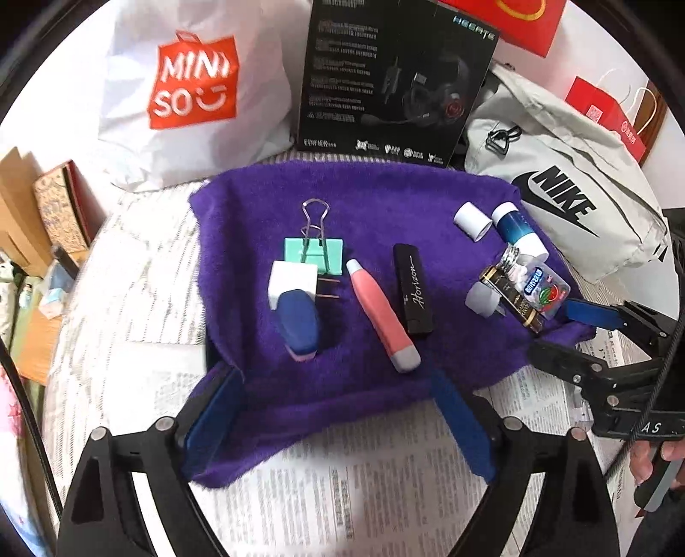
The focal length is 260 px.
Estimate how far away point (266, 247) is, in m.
0.196
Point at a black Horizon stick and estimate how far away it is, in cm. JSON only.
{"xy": [413, 288], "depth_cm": 18.1}
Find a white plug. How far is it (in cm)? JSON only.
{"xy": [291, 280], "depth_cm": 15.5}
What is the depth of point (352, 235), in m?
0.215
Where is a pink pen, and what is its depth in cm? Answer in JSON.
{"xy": [381, 314], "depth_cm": 16.7}
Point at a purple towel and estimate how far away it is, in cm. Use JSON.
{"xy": [364, 202], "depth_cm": 23.9}
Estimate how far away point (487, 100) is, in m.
0.220
